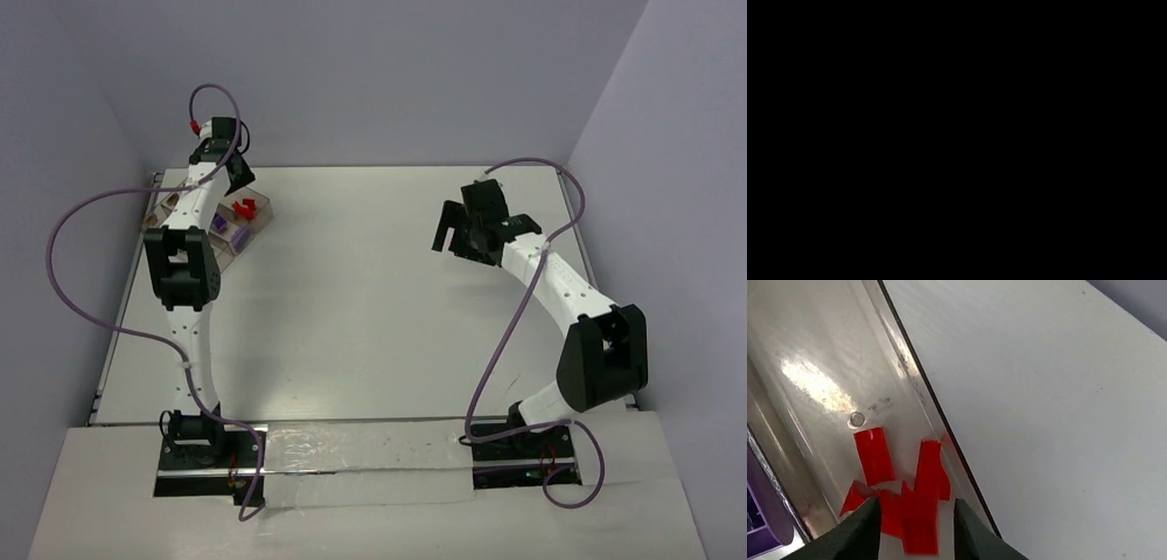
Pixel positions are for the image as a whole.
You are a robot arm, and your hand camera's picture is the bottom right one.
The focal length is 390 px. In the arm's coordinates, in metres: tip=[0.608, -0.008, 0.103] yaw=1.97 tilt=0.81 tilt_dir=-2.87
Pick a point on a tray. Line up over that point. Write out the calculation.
Tray: at (813, 325)
Spot straight below the gripper: (904, 477)
Offset right in the image ≈ -0.050 m
Offset up in the image ≈ 0.084 m
Image right, in the arm's axes = (cos(yaw), sin(yaw)) = (cos(1.97), sin(1.97)) = (-0.389, 0.921)
Image up, in the arm's axes = (-sin(yaw), cos(yaw)) = (-0.921, -0.389)
Move = offset right * image right + offset up * image up = -0.050 * (-0.389, 0.921) + 0.084 * (-0.921, -0.389) = (-0.058, -0.079) m
Goal = tip + move = (0.608, -0.008) + (-0.058, -0.079) = (0.550, -0.087) m
Distance to move = sqrt((-0.058)^2 + (-0.079)^2) = 0.098 m
Lined up before the move (within 0.02 m)? 0.098 >= 0.02, so no
